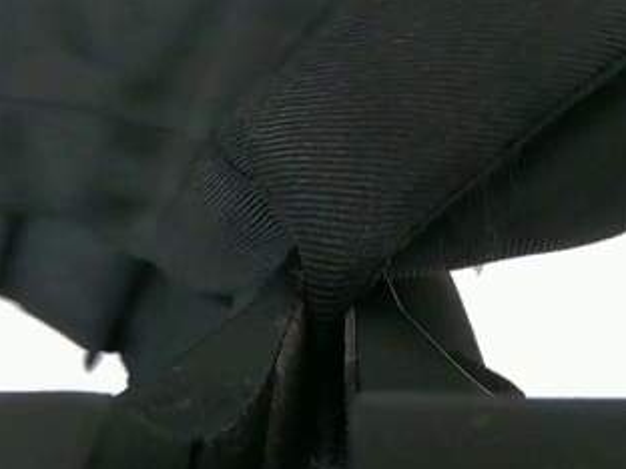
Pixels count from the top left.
- What's the camera's distance to the surface at 346,173 (centimetres)? Just the number.
= 12.0
- distance camera the surface at 39,17
I need it in centimetres. Just the number.
= 24.4
- For this photo, is the surface at 113,69 or the surface at 378,201 closer to the camera?
= surface at 378,201
- Between the surface at 39,17 and the surface at 346,173, how far is it (centimetres)? Just the number.
= 16.4
- depth of the surface at 522,285
I need it in centimetres. Just the number.
= 28.2
- In this picture, how far from the camera is the surface at 612,371 (centimetres)? Just the number.
= 29.4
